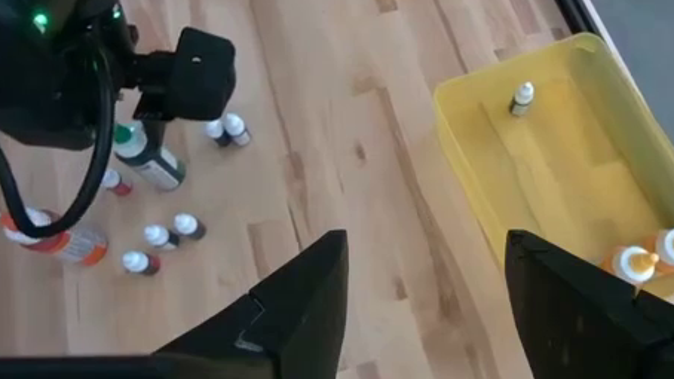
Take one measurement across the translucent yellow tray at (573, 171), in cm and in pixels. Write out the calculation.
Physical span ≈ 20.0 cm
Edge pixels: (467, 194), (654, 118)
Apparent span = √((654 − 467)² + (194 − 118)²) = 202 px
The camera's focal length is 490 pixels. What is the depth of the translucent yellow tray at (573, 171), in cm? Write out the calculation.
Depth = focal length × physical span / apparent span = 490 × 20.0 / 202 = 48.5 cm
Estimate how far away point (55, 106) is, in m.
0.27
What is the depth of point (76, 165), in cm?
49.7
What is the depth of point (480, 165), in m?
0.50
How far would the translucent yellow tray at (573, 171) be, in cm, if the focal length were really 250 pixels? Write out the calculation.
Depth = focal length × physical span / apparent span = 250 × 20.0 / 202 = 24.8 cm
